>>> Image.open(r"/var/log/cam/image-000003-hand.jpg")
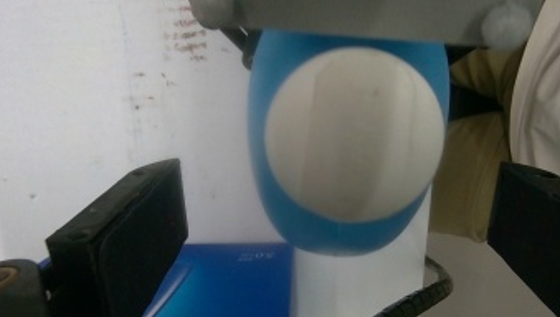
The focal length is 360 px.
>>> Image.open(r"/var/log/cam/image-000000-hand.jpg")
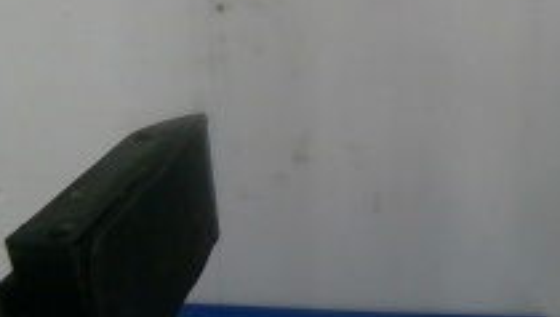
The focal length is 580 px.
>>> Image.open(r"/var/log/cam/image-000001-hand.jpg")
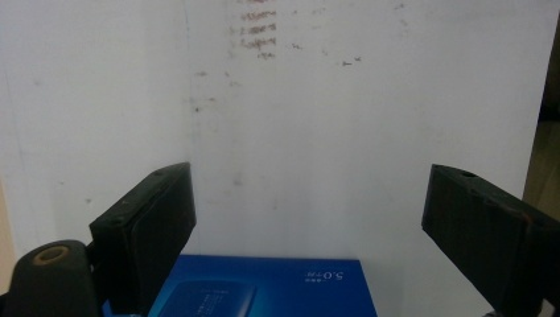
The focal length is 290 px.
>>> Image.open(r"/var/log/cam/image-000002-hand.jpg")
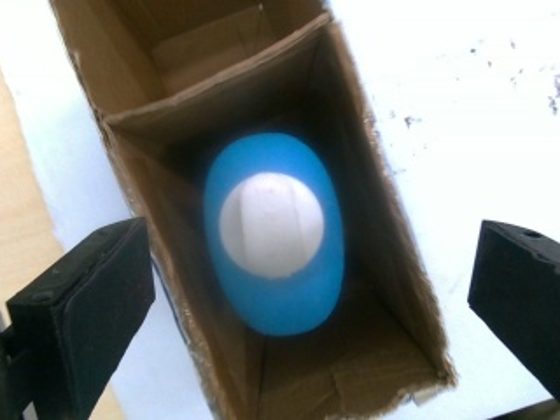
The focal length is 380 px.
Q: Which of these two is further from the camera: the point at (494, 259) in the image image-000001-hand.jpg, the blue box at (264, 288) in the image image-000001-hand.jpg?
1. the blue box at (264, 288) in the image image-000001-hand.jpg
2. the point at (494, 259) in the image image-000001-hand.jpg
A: 1.
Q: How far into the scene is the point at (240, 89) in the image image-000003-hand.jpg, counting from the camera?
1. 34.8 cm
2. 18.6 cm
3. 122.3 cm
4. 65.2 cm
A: 1.
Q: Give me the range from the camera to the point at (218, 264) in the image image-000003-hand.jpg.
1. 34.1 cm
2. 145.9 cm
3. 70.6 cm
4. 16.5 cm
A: 1.
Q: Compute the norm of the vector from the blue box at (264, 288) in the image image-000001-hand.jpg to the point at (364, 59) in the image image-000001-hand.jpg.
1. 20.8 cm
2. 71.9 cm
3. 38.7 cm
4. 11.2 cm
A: 1.
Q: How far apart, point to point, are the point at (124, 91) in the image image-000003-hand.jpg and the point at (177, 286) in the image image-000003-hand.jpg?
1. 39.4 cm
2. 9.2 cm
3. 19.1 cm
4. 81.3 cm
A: 3.
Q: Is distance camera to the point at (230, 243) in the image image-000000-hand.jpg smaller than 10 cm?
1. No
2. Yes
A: 1.
